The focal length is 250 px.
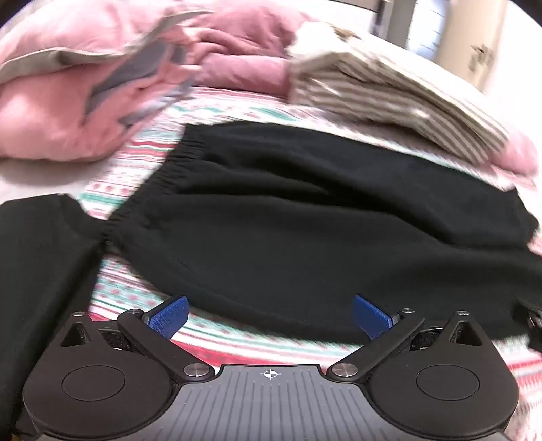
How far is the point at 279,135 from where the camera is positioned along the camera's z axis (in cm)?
40.0

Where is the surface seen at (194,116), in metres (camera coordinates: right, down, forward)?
(-0.160, -0.246, 0.468)

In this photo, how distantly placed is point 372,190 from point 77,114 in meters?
0.45

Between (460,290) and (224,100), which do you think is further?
(224,100)

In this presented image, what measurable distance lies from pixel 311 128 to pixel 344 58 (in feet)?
0.57

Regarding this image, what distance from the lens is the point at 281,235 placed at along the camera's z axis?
10.59 inches

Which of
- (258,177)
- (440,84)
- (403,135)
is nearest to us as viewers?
(258,177)

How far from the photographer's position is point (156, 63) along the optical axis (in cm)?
40.8

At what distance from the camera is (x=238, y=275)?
239 mm

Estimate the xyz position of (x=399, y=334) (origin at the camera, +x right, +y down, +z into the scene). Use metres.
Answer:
(0.045, 0.035, 0.076)

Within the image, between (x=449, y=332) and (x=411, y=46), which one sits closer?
(x=449, y=332)

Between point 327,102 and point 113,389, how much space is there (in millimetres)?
578

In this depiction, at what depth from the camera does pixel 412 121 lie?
449 millimetres

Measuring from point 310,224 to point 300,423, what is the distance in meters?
0.24

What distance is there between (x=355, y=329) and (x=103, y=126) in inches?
18.20

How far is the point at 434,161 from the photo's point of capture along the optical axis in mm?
474

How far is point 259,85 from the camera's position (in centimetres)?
57.2

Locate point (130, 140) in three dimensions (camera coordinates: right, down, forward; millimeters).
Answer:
(-263, -175, 396)

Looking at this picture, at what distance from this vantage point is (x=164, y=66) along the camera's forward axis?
17.53 inches

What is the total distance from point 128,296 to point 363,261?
24.4 centimetres

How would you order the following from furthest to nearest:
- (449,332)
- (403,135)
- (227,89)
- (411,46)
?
(411,46) → (227,89) → (403,135) → (449,332)

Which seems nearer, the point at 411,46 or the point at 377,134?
the point at 377,134

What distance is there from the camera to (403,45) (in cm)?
259.1
